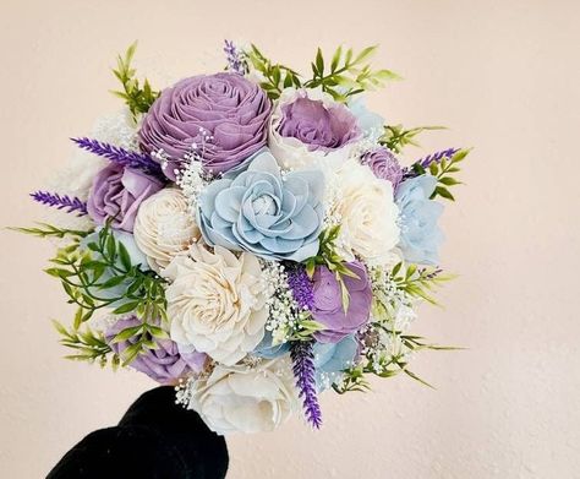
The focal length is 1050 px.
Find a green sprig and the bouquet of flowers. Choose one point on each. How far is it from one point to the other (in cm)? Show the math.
Green sprig: pixel (111, 287), depth ≈ 61.0 cm
Bouquet of flowers: pixel (250, 237), depth ≈ 60.7 cm
Offset in the image plane ≈ 8.6 cm
Depth offset = 61.0 - 60.7 = 0.3 cm
Total distance = sqrt(offset in the image plane^2 + depth offset^2) = sqrt(8.6^2 + 0.3^2) = 8.6 cm
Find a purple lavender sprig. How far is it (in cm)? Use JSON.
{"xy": [120, 156], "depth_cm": 62.0}
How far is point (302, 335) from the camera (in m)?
0.62
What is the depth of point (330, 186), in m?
0.62
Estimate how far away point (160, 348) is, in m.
0.63
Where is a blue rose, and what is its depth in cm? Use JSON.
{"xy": [264, 211], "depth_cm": 60.9}
